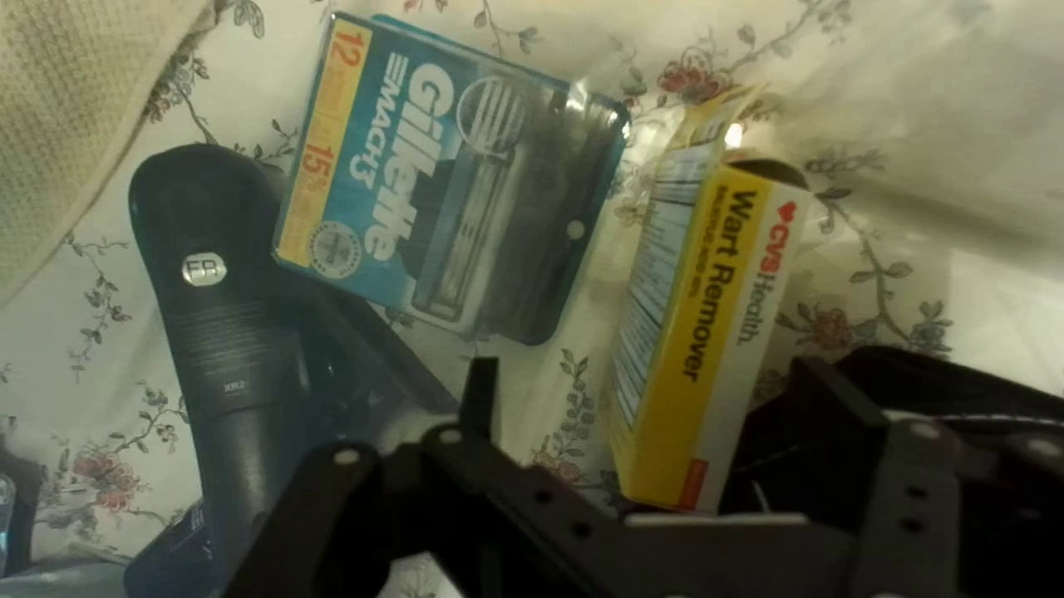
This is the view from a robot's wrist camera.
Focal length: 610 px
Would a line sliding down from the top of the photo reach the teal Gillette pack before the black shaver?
yes
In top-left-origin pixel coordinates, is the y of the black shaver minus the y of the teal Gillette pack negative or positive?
positive
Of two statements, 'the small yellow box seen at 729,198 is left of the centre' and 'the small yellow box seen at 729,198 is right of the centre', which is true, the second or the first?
the second
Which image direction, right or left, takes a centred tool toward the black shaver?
left
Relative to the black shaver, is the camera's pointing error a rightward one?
yes
